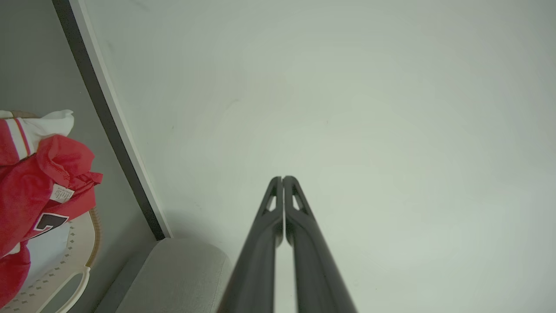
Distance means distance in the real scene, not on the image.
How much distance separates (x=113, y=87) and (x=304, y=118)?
1.627 feet

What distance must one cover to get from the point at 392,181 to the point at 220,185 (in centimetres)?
54.3

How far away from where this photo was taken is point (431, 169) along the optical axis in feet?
2.069

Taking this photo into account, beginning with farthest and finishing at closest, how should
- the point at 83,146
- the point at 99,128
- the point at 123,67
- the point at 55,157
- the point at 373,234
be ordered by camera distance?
1. the point at 373,234
2. the point at 99,128
3. the point at 123,67
4. the point at 83,146
5. the point at 55,157

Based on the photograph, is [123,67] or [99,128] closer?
[123,67]

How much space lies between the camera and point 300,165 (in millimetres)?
639

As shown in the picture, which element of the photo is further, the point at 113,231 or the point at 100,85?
the point at 113,231

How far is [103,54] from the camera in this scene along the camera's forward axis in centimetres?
48.6

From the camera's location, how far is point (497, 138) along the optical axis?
565 millimetres

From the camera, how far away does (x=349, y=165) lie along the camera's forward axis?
2.079 ft

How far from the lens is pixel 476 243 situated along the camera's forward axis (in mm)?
795

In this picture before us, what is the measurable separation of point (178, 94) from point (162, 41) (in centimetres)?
12.0

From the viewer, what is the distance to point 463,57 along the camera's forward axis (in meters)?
0.464

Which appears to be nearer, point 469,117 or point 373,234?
point 469,117

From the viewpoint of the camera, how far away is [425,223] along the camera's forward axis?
2.461 ft

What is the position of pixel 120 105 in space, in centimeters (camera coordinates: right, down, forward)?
(-42.0, -16.1, 55.3)

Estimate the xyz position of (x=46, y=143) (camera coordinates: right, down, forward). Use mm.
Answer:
(-332, -33, 288)

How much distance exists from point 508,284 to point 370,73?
4.151 feet

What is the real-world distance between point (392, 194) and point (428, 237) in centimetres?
28.2

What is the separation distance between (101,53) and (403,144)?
0.804 metres

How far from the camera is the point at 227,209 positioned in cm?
74.6

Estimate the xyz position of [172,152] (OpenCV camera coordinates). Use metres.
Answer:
(-0.313, -0.039, 0.629)

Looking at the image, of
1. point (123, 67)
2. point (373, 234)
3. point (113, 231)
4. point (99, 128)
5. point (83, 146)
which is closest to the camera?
point (83, 146)
